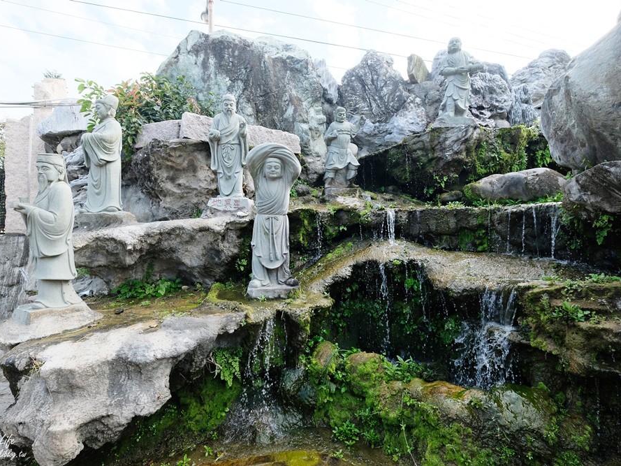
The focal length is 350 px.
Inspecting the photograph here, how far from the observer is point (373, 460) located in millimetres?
4106

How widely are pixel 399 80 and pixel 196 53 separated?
884cm

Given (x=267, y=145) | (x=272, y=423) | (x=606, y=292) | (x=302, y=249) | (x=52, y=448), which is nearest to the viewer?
(x=52, y=448)

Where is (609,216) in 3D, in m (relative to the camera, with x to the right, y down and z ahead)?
(4.43, -0.25, 5.15)

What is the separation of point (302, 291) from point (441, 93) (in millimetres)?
13233

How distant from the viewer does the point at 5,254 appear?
358 inches

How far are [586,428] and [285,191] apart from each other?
4.83 meters

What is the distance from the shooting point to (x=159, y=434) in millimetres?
4401

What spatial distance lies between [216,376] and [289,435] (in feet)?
4.09

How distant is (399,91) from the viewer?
1577 cm

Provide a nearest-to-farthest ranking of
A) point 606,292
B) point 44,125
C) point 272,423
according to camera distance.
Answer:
point 606,292
point 272,423
point 44,125

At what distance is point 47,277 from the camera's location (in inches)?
190

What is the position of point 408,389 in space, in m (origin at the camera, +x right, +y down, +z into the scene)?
(1.23, 1.95, 4.34)

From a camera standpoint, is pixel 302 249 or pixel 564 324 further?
pixel 302 249

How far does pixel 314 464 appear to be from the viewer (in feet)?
13.3

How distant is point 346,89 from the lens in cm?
1595

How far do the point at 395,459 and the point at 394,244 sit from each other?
13.3 ft

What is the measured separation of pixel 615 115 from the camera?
447 centimetres

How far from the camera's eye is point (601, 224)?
5257 millimetres

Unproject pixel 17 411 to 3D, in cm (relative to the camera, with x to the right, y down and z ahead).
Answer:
(-294, 179, 352)

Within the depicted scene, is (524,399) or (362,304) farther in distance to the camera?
(362,304)

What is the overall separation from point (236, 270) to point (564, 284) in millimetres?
5385

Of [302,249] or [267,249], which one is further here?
[302,249]
